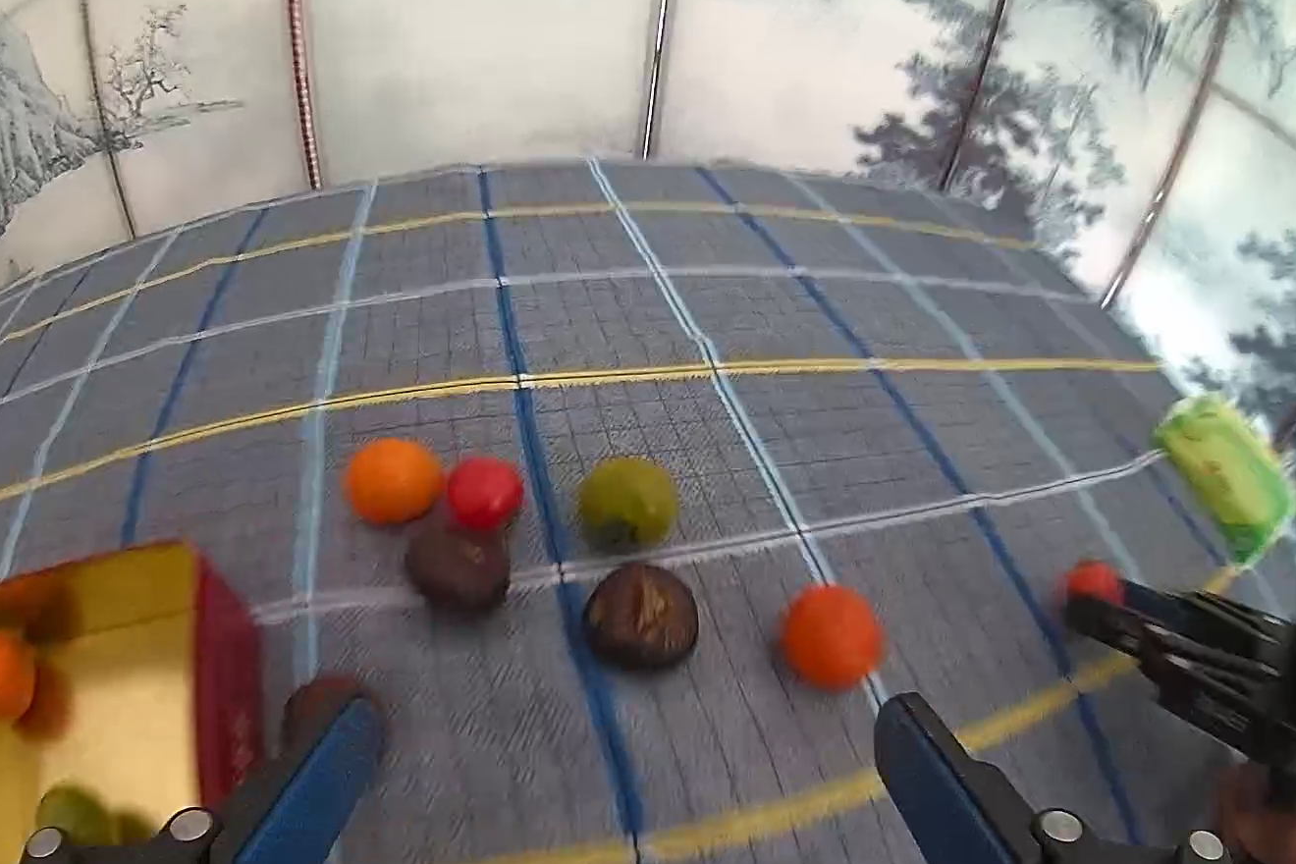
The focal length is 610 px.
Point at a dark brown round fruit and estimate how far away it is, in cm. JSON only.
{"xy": [641, 616], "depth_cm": 19.9}
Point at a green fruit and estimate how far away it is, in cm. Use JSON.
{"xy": [630, 496], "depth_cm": 22.2}
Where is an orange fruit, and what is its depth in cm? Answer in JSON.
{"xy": [832, 637], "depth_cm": 19.3}
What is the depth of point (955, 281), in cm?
44.3
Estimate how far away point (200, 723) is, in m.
0.134
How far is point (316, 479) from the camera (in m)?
0.249
